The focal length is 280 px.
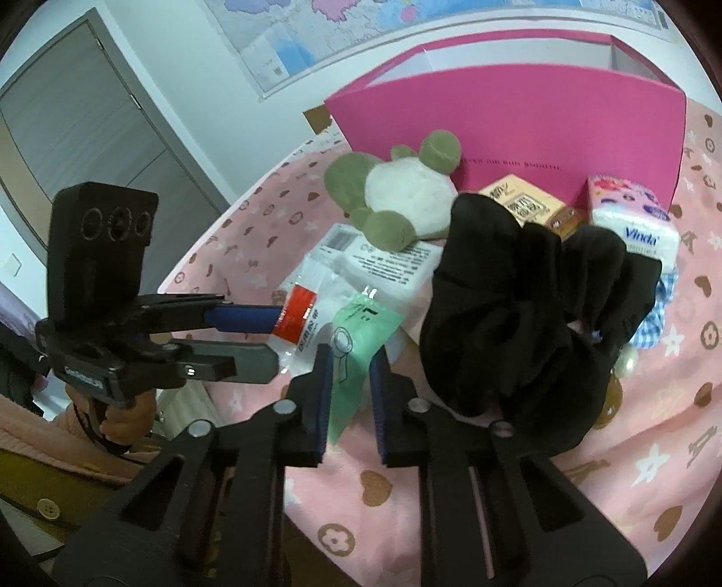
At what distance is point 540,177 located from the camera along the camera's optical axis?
156 mm

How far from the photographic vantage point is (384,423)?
0.240ft

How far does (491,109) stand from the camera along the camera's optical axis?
0.138 meters

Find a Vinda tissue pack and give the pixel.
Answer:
(632, 221)

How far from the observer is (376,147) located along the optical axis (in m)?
0.237

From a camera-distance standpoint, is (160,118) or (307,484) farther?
(160,118)

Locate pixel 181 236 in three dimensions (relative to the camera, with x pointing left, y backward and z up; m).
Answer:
(0.840, -1.177, 0.248)

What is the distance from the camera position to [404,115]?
186mm

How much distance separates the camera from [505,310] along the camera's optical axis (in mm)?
96

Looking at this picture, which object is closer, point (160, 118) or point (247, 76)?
point (247, 76)

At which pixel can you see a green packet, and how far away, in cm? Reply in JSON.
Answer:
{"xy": [357, 334], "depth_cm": 11.9}

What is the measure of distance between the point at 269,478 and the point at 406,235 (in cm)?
14.8

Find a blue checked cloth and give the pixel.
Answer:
(654, 311)

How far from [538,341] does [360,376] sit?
0.242ft

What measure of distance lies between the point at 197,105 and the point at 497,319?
45.81 inches

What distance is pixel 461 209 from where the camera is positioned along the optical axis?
0.378 feet

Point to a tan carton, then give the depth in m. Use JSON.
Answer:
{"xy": [524, 202], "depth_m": 0.148}

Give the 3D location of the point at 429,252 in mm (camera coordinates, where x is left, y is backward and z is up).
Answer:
(-50, -173, 22)

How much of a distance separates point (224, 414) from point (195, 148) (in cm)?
129.8

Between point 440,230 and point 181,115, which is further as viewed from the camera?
point 181,115

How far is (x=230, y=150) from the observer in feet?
3.071

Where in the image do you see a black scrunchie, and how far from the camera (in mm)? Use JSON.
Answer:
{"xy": [533, 315], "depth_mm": 90}
